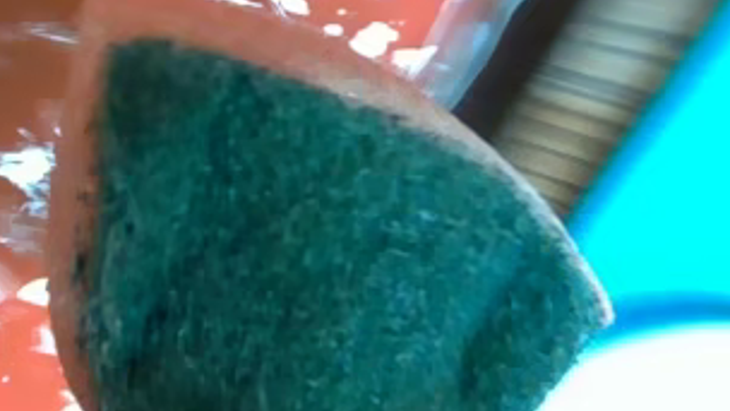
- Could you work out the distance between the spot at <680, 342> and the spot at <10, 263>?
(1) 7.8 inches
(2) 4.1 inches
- 1
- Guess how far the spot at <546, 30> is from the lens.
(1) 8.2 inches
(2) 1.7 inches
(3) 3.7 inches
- 1
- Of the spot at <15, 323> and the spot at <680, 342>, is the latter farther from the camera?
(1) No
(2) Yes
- 2
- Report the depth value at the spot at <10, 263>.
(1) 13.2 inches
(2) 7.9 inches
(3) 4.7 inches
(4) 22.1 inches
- 2
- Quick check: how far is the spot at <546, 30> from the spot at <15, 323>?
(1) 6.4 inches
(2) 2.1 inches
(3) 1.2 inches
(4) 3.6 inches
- 1
